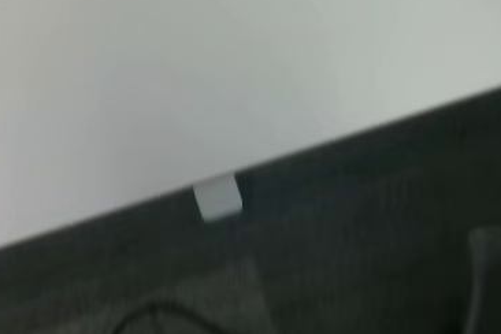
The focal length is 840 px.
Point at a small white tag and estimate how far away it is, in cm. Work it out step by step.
Position in the image: (218, 196)
Opposite edges: (198, 204), (241, 191)
Span in pixels = sqrt((241 - 198)**2 + (204 - 191)**2) = 45 px
Actual span ~ 7.3 cm
Depth = focal length * actual span / span in pixels = 840 * 7.3 / 45 = 136.3 cm
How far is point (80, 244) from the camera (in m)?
1.348
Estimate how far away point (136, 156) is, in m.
0.443
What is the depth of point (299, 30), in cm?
45.0
